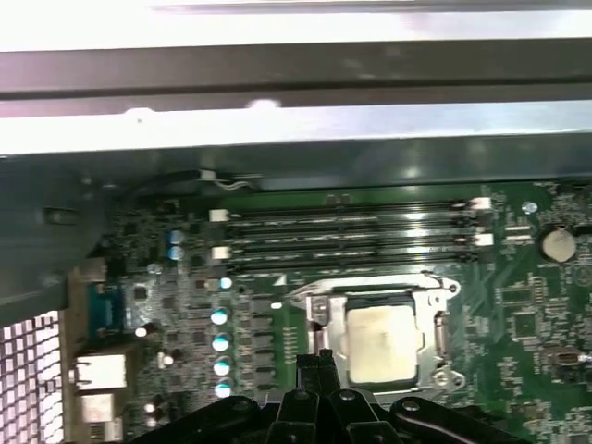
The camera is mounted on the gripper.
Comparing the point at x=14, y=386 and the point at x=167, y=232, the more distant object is the point at x=167, y=232.
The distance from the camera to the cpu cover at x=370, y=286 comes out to 217 millimeters.
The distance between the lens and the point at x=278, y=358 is 215 millimeters.
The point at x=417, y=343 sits 212 millimeters from the camera.
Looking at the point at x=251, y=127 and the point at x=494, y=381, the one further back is the point at x=494, y=381.
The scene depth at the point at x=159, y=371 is 212 millimeters.
